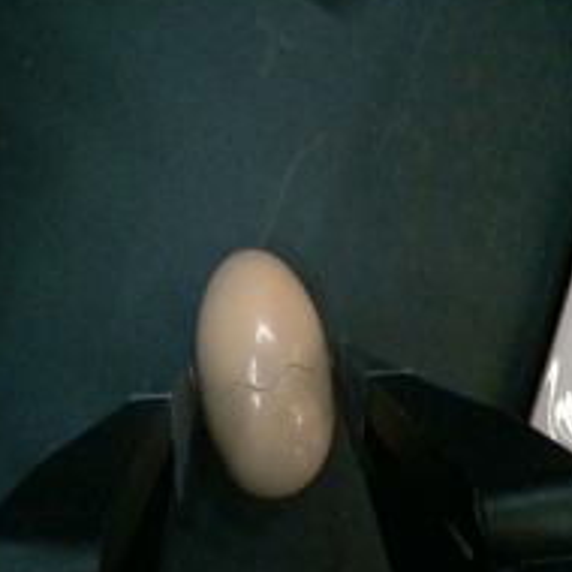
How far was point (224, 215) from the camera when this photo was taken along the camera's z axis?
0.168 metres

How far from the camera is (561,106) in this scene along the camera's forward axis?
18.2 centimetres

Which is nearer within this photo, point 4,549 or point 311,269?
point 4,549

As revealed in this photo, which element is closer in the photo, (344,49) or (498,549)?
(498,549)

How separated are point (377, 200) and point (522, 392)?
0.246ft

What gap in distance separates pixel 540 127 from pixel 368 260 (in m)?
0.075

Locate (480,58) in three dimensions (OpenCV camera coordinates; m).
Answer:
(0.072, -0.063, 0.180)

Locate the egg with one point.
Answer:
[266,362]

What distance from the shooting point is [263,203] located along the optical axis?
0.557ft

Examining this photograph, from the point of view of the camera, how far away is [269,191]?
170mm

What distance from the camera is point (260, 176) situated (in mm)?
170

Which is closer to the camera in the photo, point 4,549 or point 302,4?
point 4,549

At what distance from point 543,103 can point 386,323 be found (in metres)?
0.086

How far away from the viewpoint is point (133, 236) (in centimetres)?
16.5

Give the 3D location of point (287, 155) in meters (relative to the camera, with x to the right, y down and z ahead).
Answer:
(0.000, -0.035, 0.171)

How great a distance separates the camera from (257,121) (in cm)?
17.0

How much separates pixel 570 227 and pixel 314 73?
10.5 centimetres

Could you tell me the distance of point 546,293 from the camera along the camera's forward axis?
17.9cm
